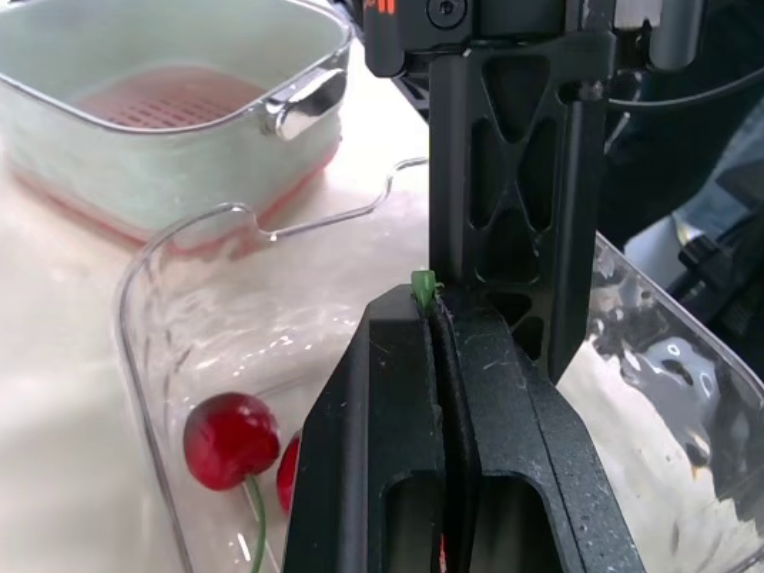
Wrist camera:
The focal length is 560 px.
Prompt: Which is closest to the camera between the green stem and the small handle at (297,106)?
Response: the green stem

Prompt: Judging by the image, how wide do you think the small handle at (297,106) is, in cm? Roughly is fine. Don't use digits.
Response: two centimetres

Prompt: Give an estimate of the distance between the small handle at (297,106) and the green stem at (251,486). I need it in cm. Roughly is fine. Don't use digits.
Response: fifteen centimetres

